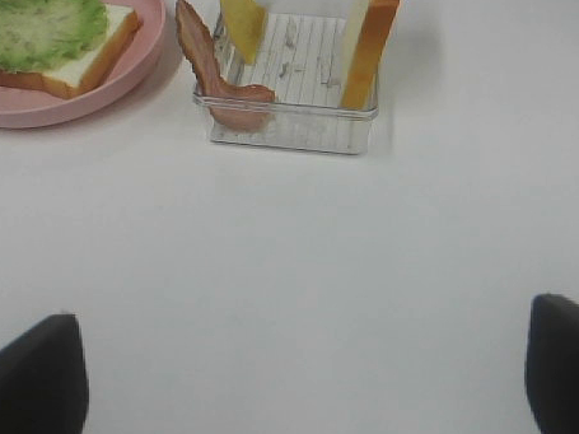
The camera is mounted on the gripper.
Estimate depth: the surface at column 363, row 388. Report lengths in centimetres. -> About 36.6 centimetres.
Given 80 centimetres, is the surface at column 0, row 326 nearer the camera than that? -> Yep.
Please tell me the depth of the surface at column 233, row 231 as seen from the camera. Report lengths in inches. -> About 17.1 inches.
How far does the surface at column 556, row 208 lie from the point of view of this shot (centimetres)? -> About 44.4 centimetres.
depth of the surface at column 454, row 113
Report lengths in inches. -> About 19.8 inches.
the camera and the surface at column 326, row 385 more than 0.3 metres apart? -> Yep.
